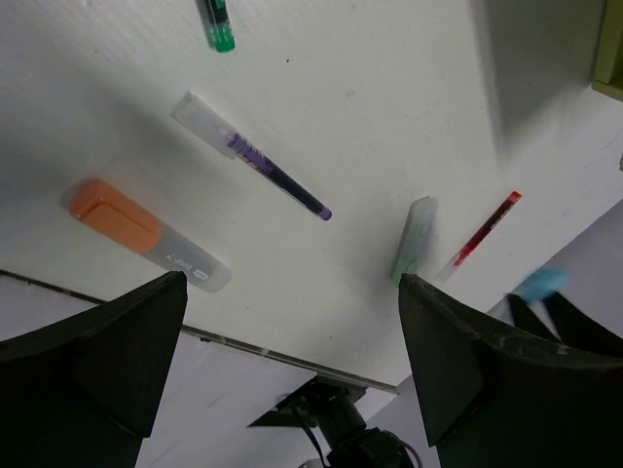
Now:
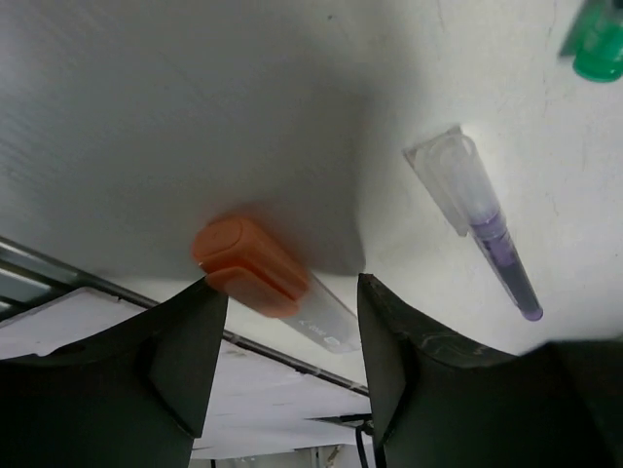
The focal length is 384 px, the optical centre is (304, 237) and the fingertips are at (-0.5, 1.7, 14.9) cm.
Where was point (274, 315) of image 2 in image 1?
[141, 250]
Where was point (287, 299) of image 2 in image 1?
[148, 233]
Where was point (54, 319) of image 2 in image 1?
out of view
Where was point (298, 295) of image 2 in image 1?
[155, 230]
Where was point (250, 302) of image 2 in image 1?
[121, 239]
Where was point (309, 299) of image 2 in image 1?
[165, 234]
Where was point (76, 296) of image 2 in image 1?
out of view
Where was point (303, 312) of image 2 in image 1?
[164, 246]
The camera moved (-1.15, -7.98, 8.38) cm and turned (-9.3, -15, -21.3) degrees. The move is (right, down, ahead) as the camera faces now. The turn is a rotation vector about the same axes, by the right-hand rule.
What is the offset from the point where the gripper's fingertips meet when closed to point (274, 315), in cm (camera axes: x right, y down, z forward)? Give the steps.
Same point in image 1: (141, 250)
Lens distortion: small
With the camera's turn undone = (141, 250) rotated by (9.3, 15, 21.3) degrees = (263, 150)
Shift in y = 150 - 315 = -165 px
Pixels from centre = 150 - 237 = -87 px
Depth = (focal length × move down - pixels from centre × move ahead) / shift = (384 × (-7.98) - (-87) × 8.38) / (-165) = (-3064.32 - (-729.06)) / (-165) = -2335.26 / (-165) = 14.2 cm
Right of the camera = (x - centre x) × depth / focal length = (274 - 304) × 14.2 / 384 = -1.1 cm
Down from the camera = (y - centre y) × depth / focal length = (315 - 237) × 14.2 / 384 = 2.9 cm
Offset = (right, down, depth) - fingertips = (-1.1, 2.9, 14.2) - (-0.5, 1.7, 14.9) = (-0.6, 1.2, -0.7) cm
If I closed now, would that point be between the fingertips? yes
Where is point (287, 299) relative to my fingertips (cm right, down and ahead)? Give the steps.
Same point in image 1: (148, 233)
Lens distortion: small
With the camera's turn undone = (148, 233) rotated by (9.3, 15, 21.3) degrees = (274, 137)
Shift in y = 137 - 299 = -162 px
Pixels from centre = 137 - 237 = -100 px
Depth = (focal length × move down - pixels from centre × move ahead) / shift = (384 × (-7.98) - (-100) × 8.38) / (-162) = (-3064.32 - (-838)) / (-162) = -2226.32 / (-162) = 13.7 cm
Right of the camera = (x - centre x) × depth / focal length = (287 - 304) × 13.7 / 384 = -0.6 cm
Down from the camera = (y - centre y) × depth / focal length = (299 - 237) × 13.7 / 384 = 2.2 cm
Offset = (right, down, depth) - fingertips = (-0.6, 2.2, 13.7) - (-0.5, 1.7, 14.9) = (-0.1, 0.5, -1.2) cm
If I closed now, would that point be between the fingertips? yes
